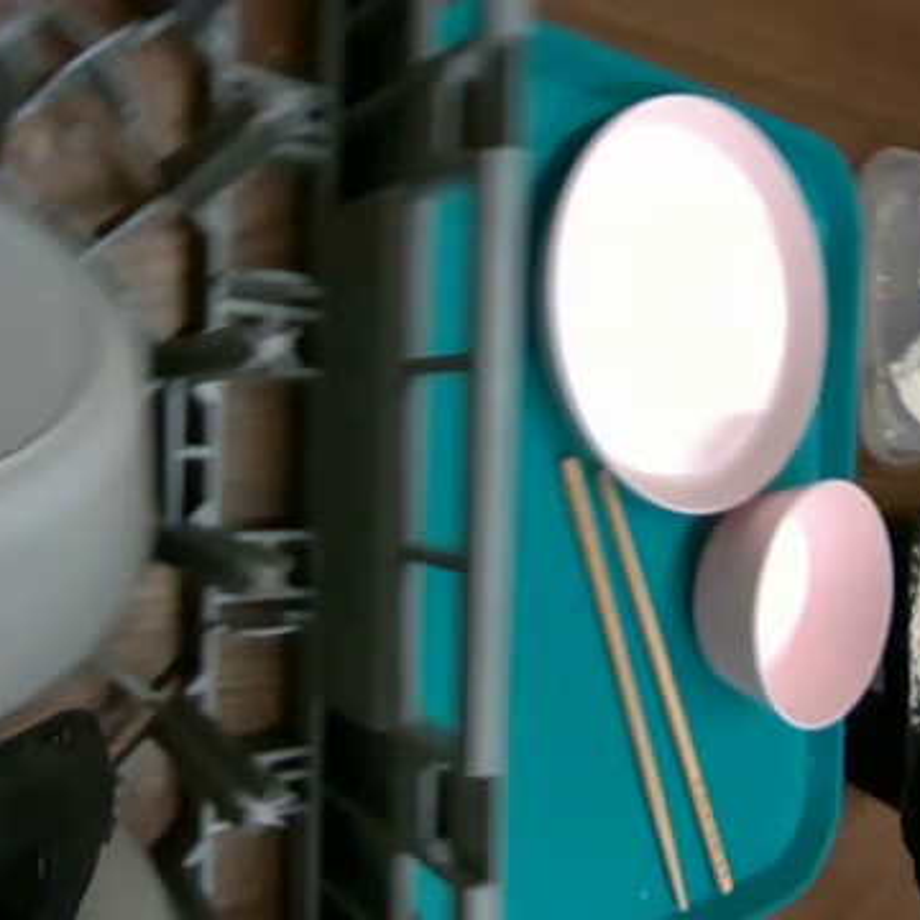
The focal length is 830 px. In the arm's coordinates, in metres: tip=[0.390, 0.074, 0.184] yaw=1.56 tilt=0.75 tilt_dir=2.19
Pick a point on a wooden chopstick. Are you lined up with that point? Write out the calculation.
Wooden chopstick: pixel (578, 499)
Where the gripper would land if it went straight down: (120, 548)
Gap right in the image ≈ 0.182 m
Gap up in the image ≈ 0.007 m
Image right, in the arm's axes = (cos(yaw), sin(yaw)) = (cos(1.56), sin(1.56)) = (0.011, 1.000)
Image up, in the arm's axes = (-sin(yaw), cos(yaw)) = (-1.000, 0.011)
Move = gap right · image right + gap up · image up = 0.182 · (0.011, 1.000) + 0.007 · (-1.000, 0.011) = (-0.005, 0.182) m
Goal = tip + move = (0.390, 0.074) + (-0.005, 0.182) = (0.385, 0.256) m
Distance to move = √((-0.005)² + 0.182²) = 0.182 m
Lined up (within 0.02 m)? 0.182 ≥ 0.02, so no
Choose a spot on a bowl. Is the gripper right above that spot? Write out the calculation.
Bowl: pixel (796, 571)
Where the gripper would land if it went straight down: (120, 548)
Gap right in the image ≈ 0.326 m
Gap up in the image ≈ -0.035 m
Image right, in the arm's axes = (cos(yaw), sin(yaw)) = (cos(1.56), sin(1.56)) = (0.011, 1.000)
Image up, in the arm's axes = (-sin(yaw), cos(yaw)) = (-1.000, 0.011)
Move = gap right · image right + gap up · image up = 0.326 · (0.011, 1.000) + (-0.035) · (-1.000, 0.011) = (0.039, 0.326) m
Goal = tip + move = (0.390, 0.074) + (0.039, 0.326) = (0.429, 0.400) m
Distance to move = √(0.039² + 0.326²) = 0.328 m
Lined up (within 0.02 m)? 0.328 ≥ 0.02, so no
